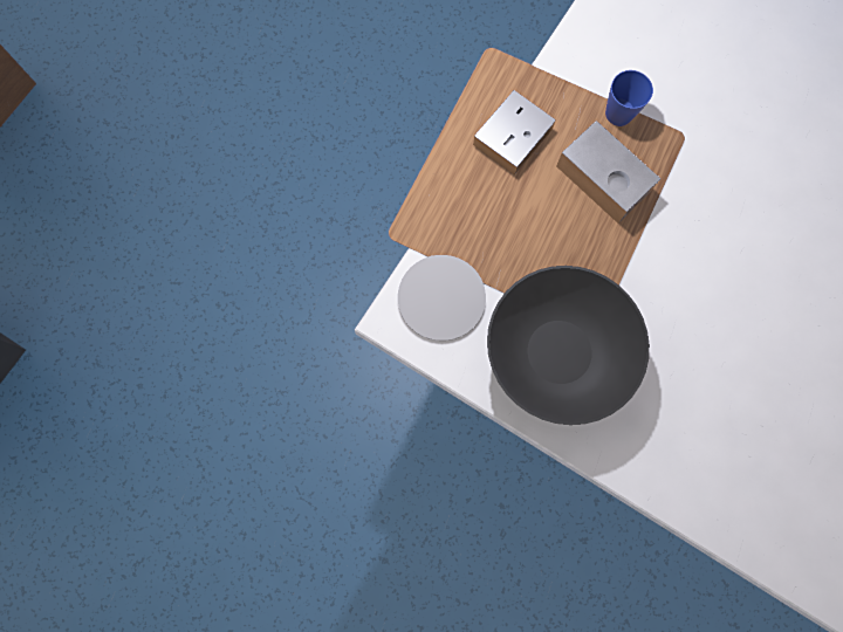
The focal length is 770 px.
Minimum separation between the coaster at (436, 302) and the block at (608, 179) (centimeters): 16.5
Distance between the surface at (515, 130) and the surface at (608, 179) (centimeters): 12.5
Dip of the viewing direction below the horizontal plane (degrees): 77
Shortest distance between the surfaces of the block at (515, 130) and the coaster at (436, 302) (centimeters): 12.7
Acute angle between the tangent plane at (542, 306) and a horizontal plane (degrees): 39
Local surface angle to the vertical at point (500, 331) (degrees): 34
